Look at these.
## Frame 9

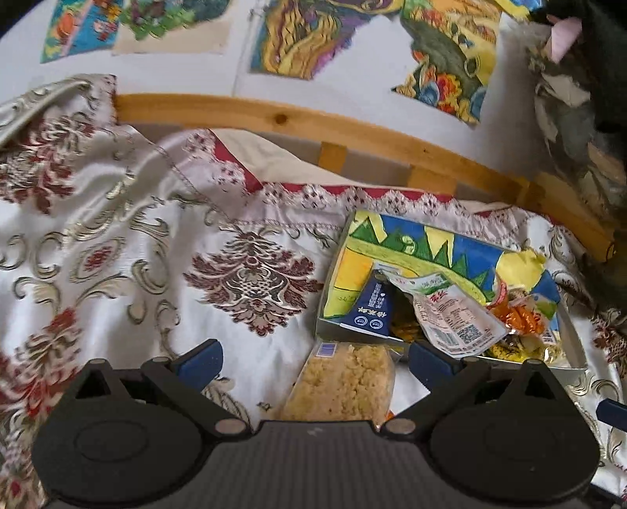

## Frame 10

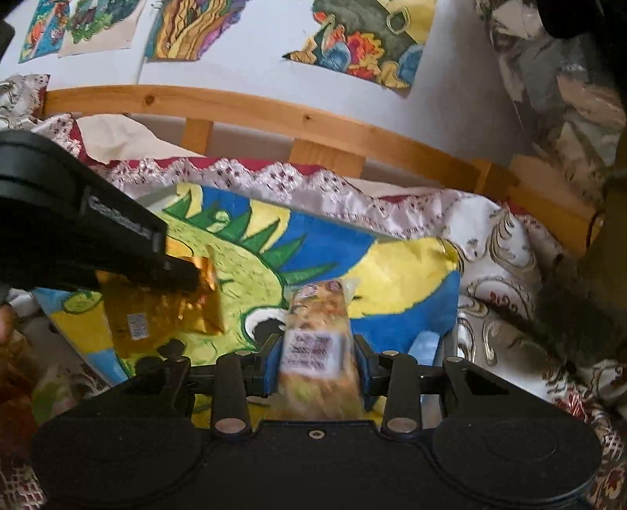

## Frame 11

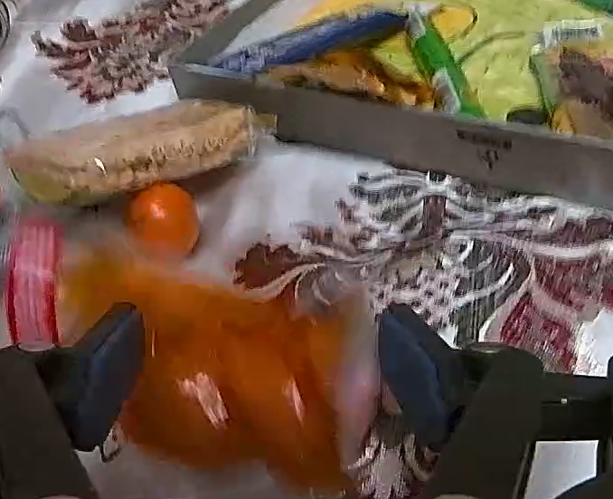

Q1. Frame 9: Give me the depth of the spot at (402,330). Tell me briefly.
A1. 26.5 centimetres.

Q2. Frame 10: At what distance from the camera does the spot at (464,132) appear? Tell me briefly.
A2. 46.2 centimetres or so.

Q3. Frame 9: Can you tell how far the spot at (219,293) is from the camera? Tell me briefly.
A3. Approximately 30.2 centimetres.

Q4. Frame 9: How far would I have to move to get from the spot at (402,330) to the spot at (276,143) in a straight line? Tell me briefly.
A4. 38.1 centimetres

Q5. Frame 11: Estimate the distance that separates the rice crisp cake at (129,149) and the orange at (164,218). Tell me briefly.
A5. approx 3.2 centimetres

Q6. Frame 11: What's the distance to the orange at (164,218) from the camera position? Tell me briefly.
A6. Estimated at 26.7 centimetres.

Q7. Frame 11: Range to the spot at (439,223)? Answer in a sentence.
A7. It's 26.6 centimetres away.

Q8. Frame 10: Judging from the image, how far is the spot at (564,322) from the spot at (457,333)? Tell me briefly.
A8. About 7.9 centimetres apart.

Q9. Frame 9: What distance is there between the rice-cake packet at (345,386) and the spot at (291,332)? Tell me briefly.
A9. ~8.7 centimetres

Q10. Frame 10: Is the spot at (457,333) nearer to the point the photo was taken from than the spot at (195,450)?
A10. No

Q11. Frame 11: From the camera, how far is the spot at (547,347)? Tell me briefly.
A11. Roughly 18.5 centimetres from the viewpoint.

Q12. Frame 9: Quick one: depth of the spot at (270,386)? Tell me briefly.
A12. Looks like 22.1 centimetres.

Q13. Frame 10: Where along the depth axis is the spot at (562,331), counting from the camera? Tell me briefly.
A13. Estimated at 14.3 centimetres.

